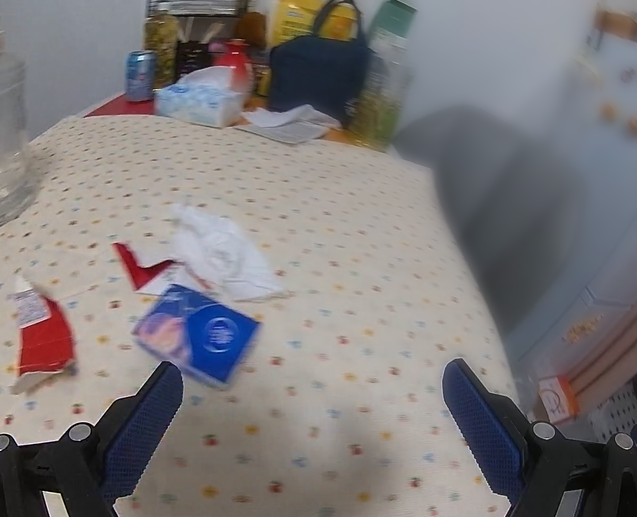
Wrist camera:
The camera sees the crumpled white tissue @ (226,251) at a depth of 26.0cm.
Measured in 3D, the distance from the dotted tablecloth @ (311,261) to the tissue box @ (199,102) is 36.1cm.
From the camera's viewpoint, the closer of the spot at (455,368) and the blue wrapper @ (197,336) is the spot at (455,368).
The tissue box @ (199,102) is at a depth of 47.1cm.
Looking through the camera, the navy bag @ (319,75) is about 58.1cm away.
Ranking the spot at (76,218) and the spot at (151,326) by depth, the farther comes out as the spot at (76,218).
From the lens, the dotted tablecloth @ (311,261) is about 30.6cm away.
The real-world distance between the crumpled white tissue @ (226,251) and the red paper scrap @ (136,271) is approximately 7.6cm.
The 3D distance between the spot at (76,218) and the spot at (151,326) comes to 18.1cm.
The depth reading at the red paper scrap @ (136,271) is 22.9cm.
